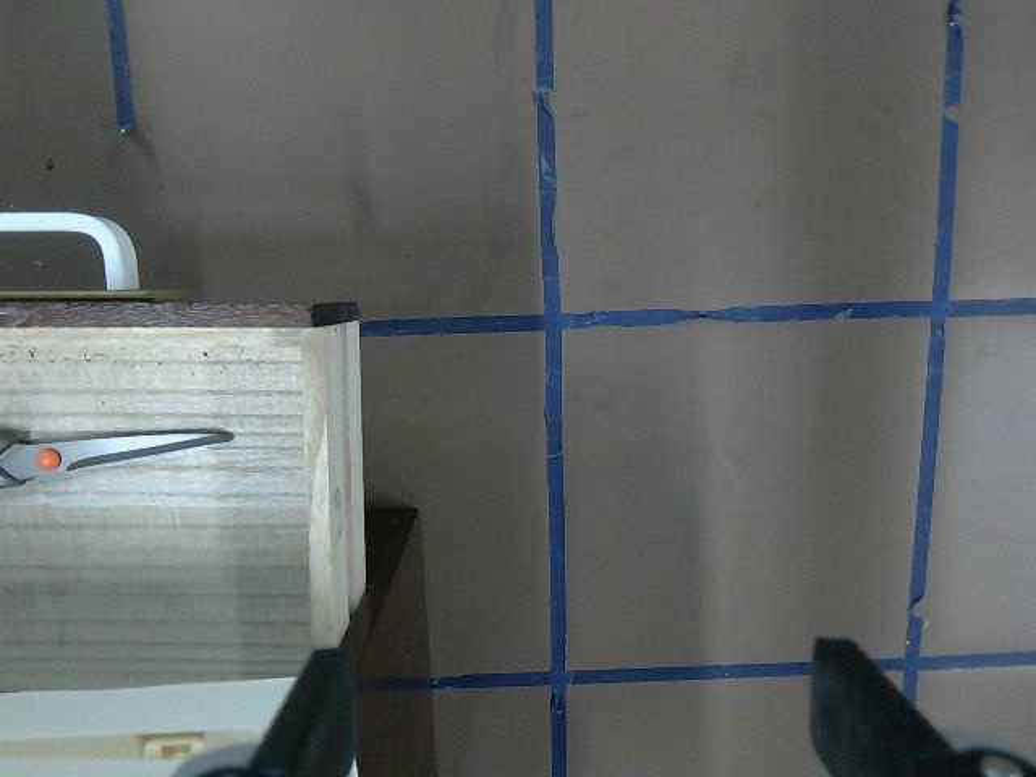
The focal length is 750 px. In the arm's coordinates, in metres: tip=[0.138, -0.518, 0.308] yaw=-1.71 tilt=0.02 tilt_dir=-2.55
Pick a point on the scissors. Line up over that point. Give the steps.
Scissors: at (26, 460)
Going straight down, the gripper lands at: (536, 419)
Error right in the picture ~ -0.236 m
Error up in the picture ~ 0.008 m (measured in the arm's xy plane; from this camera angle, the point appears below the landing spot)
Picture right, in the arm's axes = (cos(yaw), sin(yaw)) = (cos(-1.71), sin(-1.71)) = (-0.139, -0.990)
Picture up, in the arm's axes = (-sin(yaw), cos(yaw)) = (0.990, -0.139)
Move = error right * picture right + error up * picture up = -0.236 * (-0.139, -0.990) + 0.008 * (0.990, -0.139) = (0.041, 0.233) m
Target = tip + move = (0.138, -0.518) + (0.041, 0.233) = (0.179, -0.285) m
Distance to move = sqrt(0.041**2 + 0.233**2) = 0.237 m
Lined up to begin with (within 0.02 m)? 0.237 >= 0.02, so no
